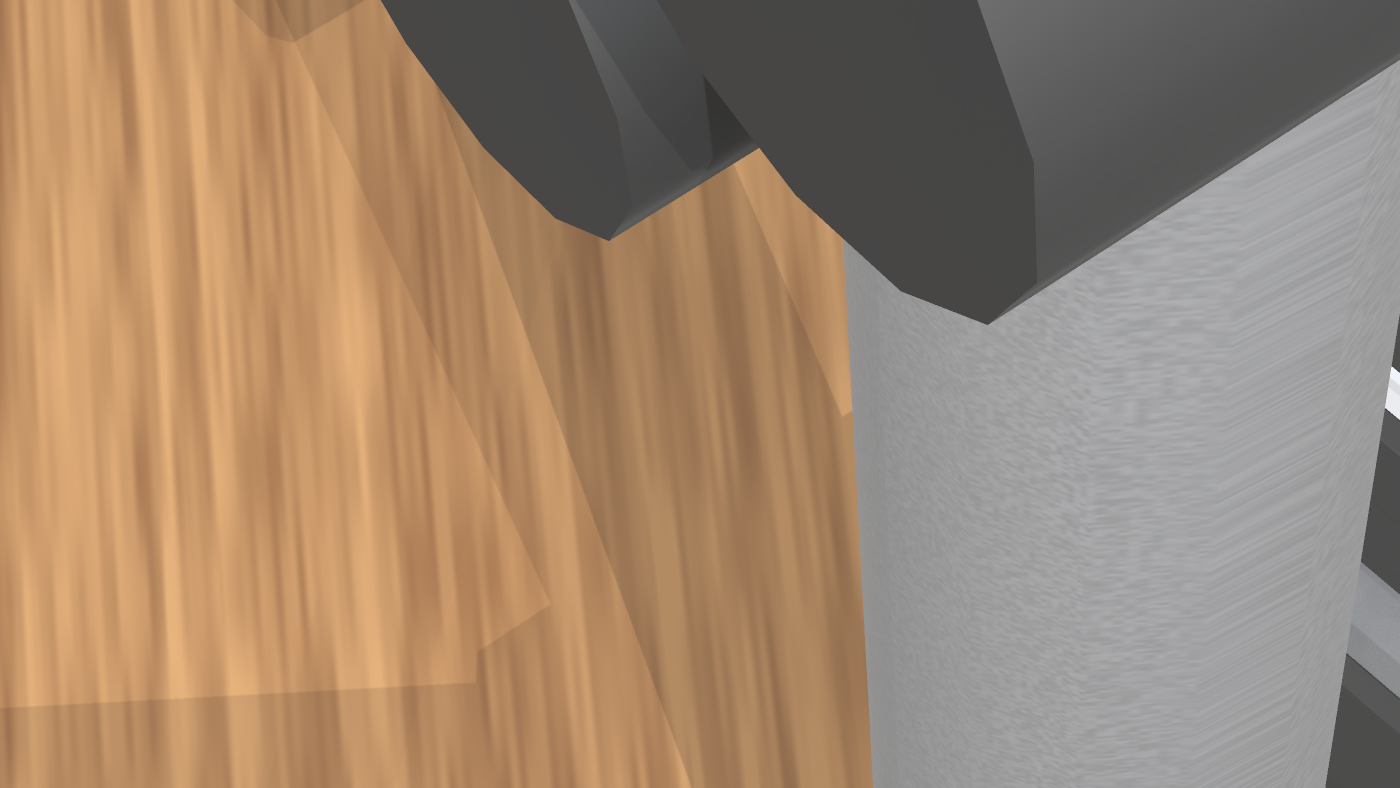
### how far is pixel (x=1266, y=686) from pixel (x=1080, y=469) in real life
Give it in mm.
72 millimeters

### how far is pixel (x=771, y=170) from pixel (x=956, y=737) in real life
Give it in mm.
411 millimeters

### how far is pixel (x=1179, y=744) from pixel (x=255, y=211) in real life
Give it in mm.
444 millimeters

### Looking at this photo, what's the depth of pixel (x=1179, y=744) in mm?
553 millimeters

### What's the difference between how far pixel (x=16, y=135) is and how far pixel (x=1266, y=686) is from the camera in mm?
413 millimeters

